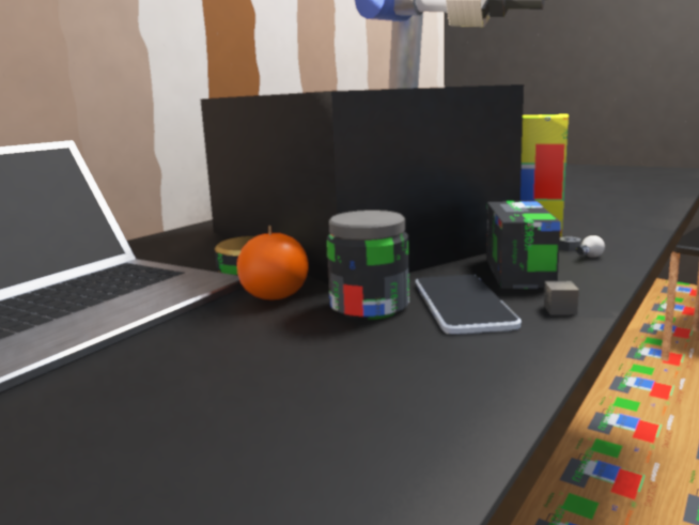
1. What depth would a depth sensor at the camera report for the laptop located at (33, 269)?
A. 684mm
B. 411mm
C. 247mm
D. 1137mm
A
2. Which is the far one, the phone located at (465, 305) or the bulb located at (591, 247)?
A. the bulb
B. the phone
A
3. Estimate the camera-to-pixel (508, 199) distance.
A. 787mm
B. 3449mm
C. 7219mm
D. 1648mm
A
